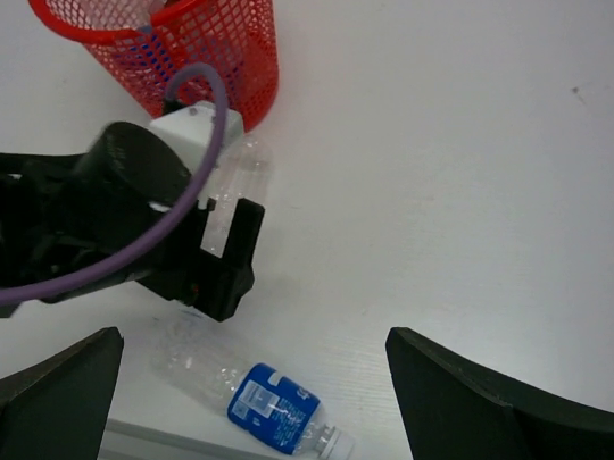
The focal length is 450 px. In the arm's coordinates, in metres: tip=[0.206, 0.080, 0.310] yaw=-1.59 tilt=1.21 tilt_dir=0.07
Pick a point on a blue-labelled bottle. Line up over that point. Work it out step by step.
Blue-labelled bottle: at (274, 408)
Where the gripper would land: (333, 398)
Offset right in the image ≈ -0.047 m
Offset up in the image ≈ -0.011 m
Image right, in the arm's axes = (cos(yaw), sin(yaw)) = (cos(-1.59), sin(-1.59)) = (-0.019, -1.000)
Image up, in the arm's axes = (-sin(yaw), cos(yaw)) = (1.000, -0.019)
Move = offset right * image right + offset up * image up = -0.047 * (-0.019, -1.000) + (-0.011) * (1.000, -0.019) = (-0.010, 0.047) m
New position = tip + move = (0.206, 0.080) + (-0.010, 0.047) = (0.196, 0.127) m
Distance to move = sqrt((-0.010)^2 + 0.047^2) = 0.048 m
Already lined up (within 0.02 m)? 0.048 >= 0.02, so no
